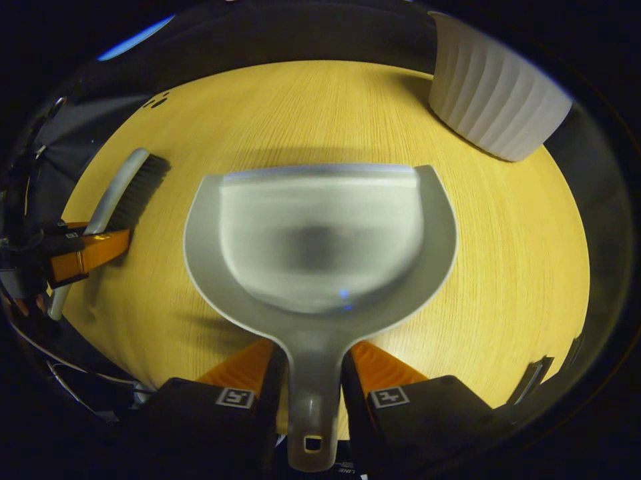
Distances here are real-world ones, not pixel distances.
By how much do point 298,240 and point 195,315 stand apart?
125 mm

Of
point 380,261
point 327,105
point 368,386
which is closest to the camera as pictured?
point 368,386

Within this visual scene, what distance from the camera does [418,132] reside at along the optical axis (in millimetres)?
213

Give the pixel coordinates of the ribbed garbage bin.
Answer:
(493, 99)

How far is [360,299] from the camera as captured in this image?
15.4 cm

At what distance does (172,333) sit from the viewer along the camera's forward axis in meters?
0.157

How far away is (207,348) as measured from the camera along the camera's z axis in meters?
0.152

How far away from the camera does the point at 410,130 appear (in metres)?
0.214

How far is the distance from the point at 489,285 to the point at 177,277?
0.307 meters

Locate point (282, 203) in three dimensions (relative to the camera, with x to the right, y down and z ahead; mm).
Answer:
(-31, -35, 175)

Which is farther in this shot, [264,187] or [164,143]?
[164,143]

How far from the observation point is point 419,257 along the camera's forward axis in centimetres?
15.7

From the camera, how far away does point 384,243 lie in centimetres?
16.5

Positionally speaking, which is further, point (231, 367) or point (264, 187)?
point (264, 187)

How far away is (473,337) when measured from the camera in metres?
0.142

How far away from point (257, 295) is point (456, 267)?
17.5cm

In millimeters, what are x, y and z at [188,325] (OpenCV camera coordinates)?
(-125, 92, 159)

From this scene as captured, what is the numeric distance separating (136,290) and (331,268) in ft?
0.733

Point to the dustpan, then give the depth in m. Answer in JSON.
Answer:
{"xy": [318, 233], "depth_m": 0.170}
